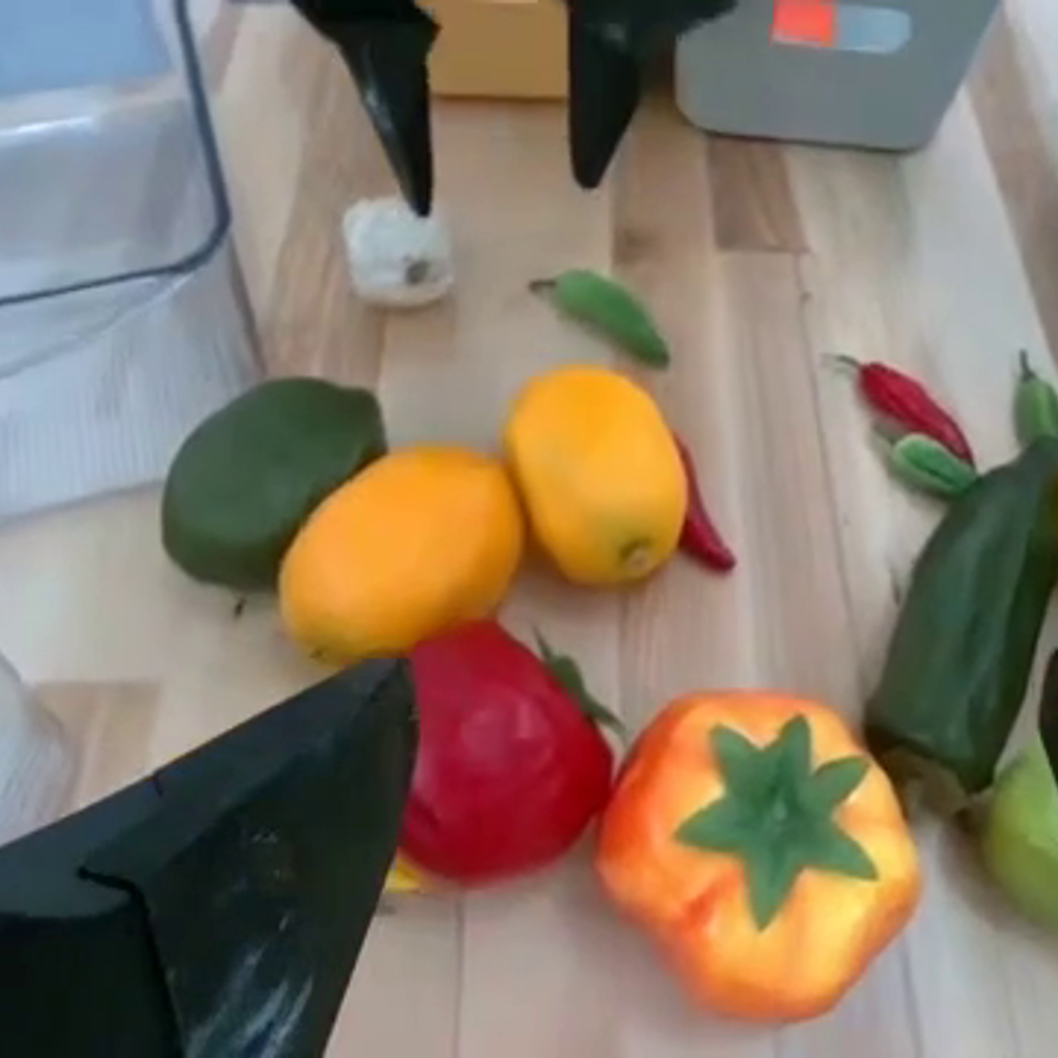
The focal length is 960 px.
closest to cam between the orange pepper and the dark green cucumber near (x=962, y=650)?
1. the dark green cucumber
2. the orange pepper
2.
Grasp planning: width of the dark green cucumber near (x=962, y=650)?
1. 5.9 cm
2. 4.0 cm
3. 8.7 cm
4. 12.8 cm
2.
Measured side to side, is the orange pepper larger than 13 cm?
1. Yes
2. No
2.
